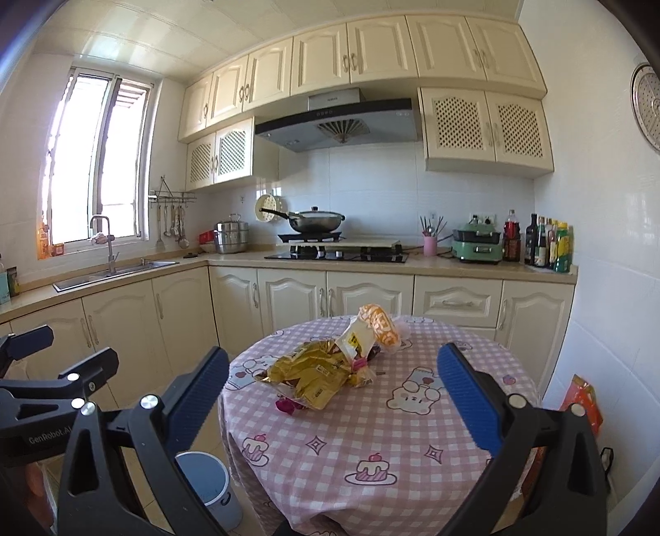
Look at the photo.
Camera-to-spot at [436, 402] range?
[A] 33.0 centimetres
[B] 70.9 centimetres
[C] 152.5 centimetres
A
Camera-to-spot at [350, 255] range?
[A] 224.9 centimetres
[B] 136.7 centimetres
B
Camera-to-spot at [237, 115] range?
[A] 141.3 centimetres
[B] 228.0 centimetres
A
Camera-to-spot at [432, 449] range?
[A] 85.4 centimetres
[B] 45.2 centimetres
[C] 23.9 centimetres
C
